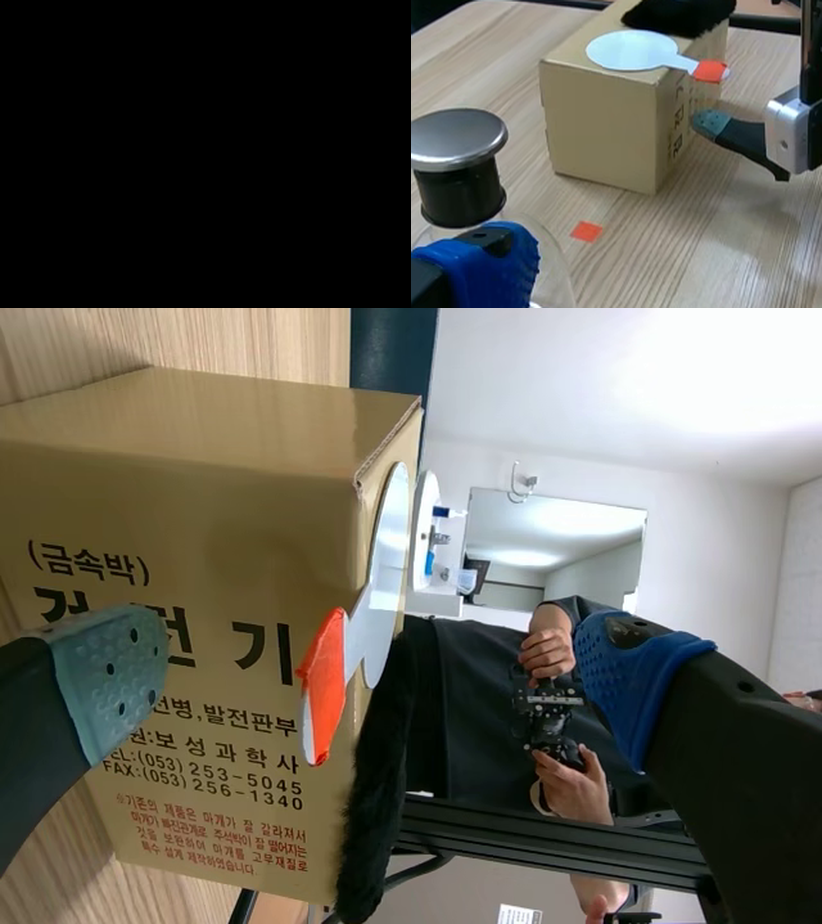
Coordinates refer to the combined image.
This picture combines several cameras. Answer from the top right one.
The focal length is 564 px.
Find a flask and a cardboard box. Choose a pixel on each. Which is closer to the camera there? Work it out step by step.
Flask: pixel (456, 179), depth ~ 24.3 cm
Cardboard box: pixel (607, 134), depth ~ 43.9 cm
Compare the depths: 24.3 < 43.9
Closer to the camera: flask
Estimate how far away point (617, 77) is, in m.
0.402
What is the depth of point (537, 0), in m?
0.840
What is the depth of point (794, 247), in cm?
41.2
